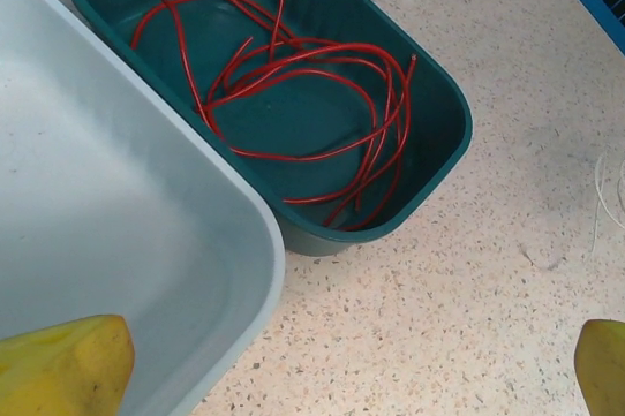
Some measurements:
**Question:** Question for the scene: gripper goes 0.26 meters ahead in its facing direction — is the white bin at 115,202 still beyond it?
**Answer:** nope

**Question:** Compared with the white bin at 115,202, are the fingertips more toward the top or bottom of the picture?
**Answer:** bottom

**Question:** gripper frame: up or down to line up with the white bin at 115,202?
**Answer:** down

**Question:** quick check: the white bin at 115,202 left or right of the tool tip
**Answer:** left

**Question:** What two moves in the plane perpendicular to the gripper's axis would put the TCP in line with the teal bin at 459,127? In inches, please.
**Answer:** 2.8 inches right and 1.3 inches down

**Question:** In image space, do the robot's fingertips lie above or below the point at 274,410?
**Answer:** above

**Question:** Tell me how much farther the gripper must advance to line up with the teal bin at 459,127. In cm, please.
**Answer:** approx. 21.4 centimeters

